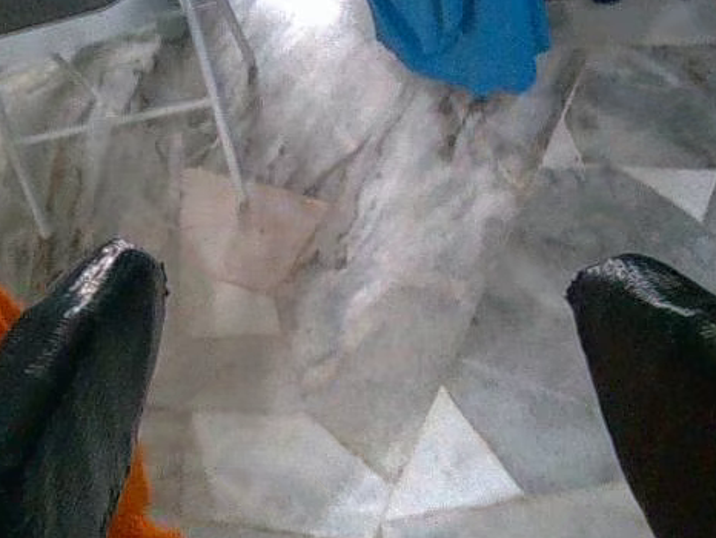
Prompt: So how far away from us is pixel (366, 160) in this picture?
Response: About 1109 millimeters

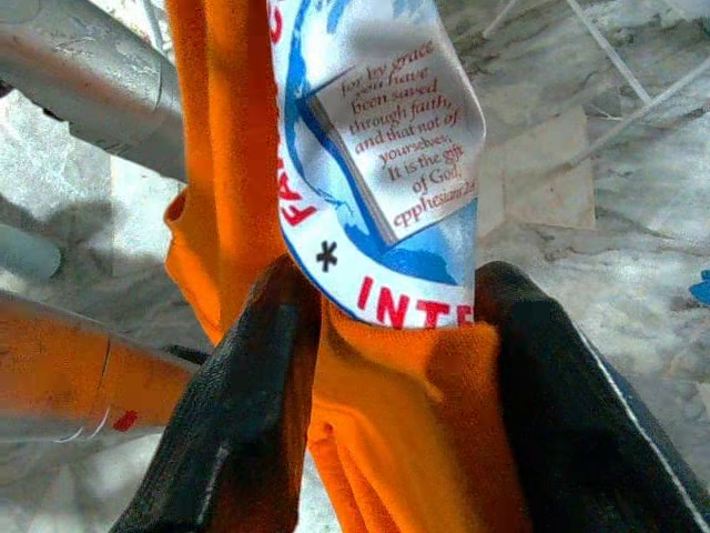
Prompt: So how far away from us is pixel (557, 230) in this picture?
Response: About 958 millimeters

